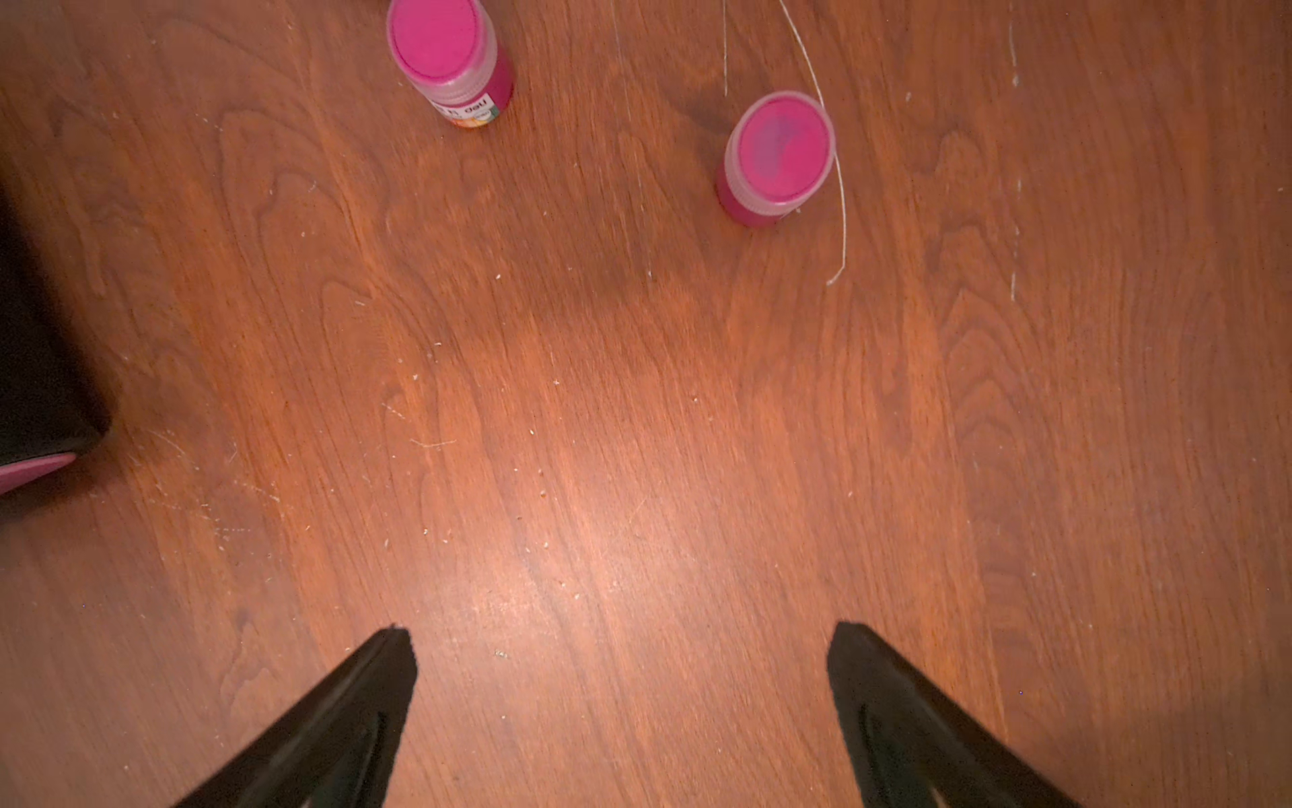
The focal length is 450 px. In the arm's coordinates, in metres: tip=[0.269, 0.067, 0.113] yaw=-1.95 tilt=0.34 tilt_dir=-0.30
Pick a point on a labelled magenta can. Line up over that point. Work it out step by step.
Labelled magenta can: at (451, 57)
Where the gripper would land: (641, 493)
Offset right in the image ~ -0.063 m
Offset up in the image ~ 0.148 m
Image right, in the arm's axes = (cos(yaw), sin(yaw)) = (cos(-1.95), sin(-1.95)) = (-0.370, -0.929)
Image up, in the arm's axes = (-sin(yaw), cos(yaw)) = (0.929, -0.370)
Move = offset right * image right + offset up * image up = -0.063 * (-0.370, -0.929) + 0.148 * (0.929, -0.370) = (0.161, 0.004) m
Goal = tip + move = (0.269, 0.067) + (0.161, 0.004) = (0.430, 0.071) m
Length of the move = sqrt(0.161**2 + 0.004**2) = 0.161 m
Lined up to begin with (within 0.02 m)? 0.161 >= 0.02, so no
